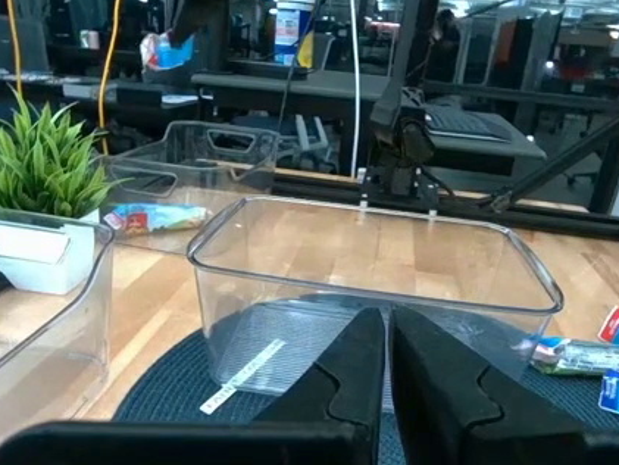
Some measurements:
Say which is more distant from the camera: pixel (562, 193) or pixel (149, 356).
Pixel (562, 193)
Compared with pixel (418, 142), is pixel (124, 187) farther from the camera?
No
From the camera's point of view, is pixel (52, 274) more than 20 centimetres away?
Yes
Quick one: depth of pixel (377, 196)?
74.6 centimetres
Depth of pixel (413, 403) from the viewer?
8.0 centimetres
